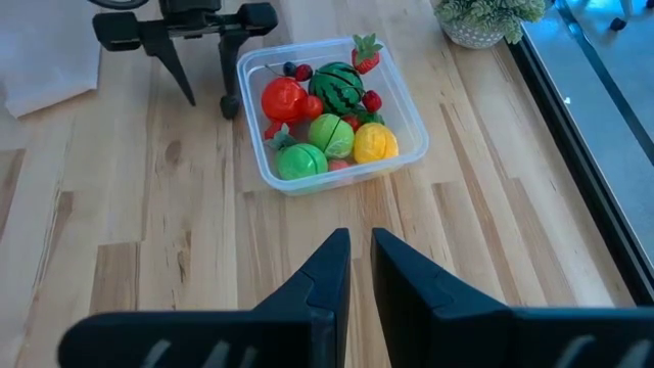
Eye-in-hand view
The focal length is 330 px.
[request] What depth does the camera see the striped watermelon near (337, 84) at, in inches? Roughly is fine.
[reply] roughly 15in
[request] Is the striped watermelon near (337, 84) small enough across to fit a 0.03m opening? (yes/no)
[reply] no
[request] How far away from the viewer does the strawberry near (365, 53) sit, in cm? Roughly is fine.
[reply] roughly 39cm
